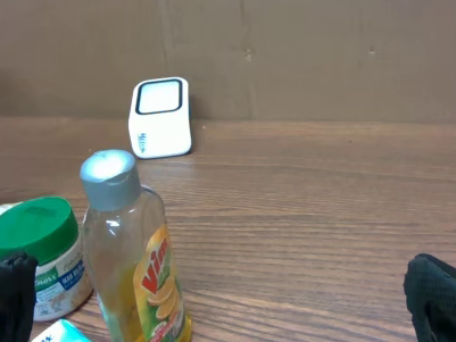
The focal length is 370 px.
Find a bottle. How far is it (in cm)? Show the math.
Location: (127, 249)
Endpoints: (84, 260), (169, 240)
Size in the image = √((169 − 84)² + (260 − 240)²) = 87 px
True size ≈ 5.2 cm
Distance = focal length × true size ÷ size in the image = 370 × 5.2 ÷ 87 = 22.1 cm
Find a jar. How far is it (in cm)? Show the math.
Location: (34, 228)
Endpoints: (18, 206), (70, 311)
Size in the image = √((70 − 18)² + (311 − 206)²) = 117 px
True size ≈ 10.0 cm
Distance = focal length × true size ÷ size in the image = 370 × 10.0 ÷ 117 = 31.6 cm
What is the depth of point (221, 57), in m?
0.626
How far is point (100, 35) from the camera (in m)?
0.678
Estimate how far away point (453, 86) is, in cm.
54.2
